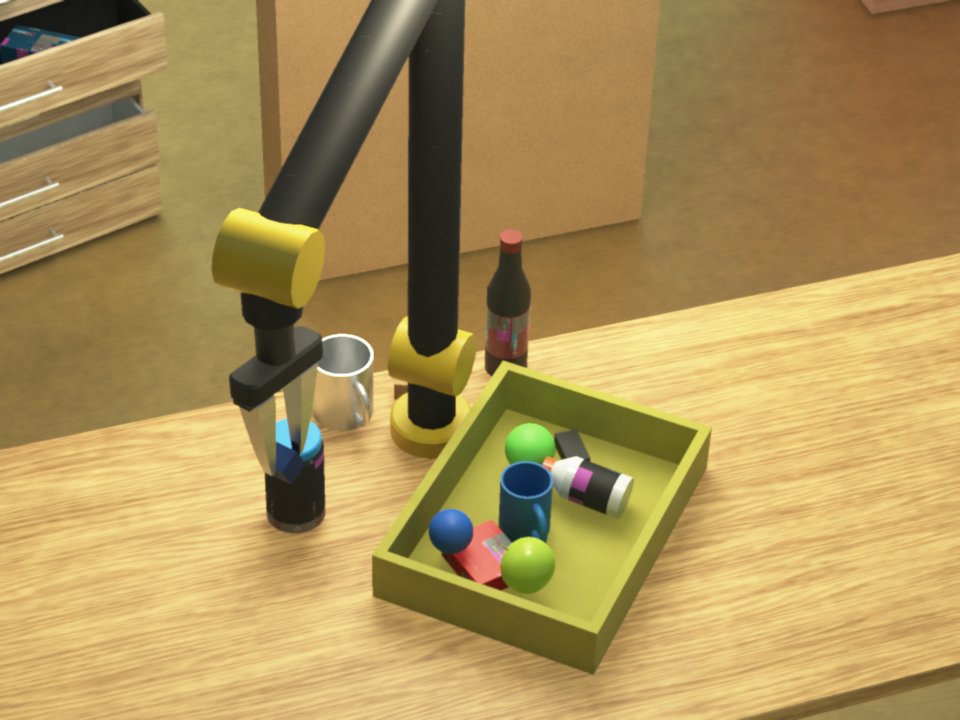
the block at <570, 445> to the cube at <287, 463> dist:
61 cm.
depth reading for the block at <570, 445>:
315 cm.
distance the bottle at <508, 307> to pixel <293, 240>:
78 cm.
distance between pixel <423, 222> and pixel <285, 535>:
45 cm.
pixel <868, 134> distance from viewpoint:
489 cm.
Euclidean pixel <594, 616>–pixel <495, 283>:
54 cm.
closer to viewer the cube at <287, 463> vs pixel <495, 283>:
The cube at <287, 463>.
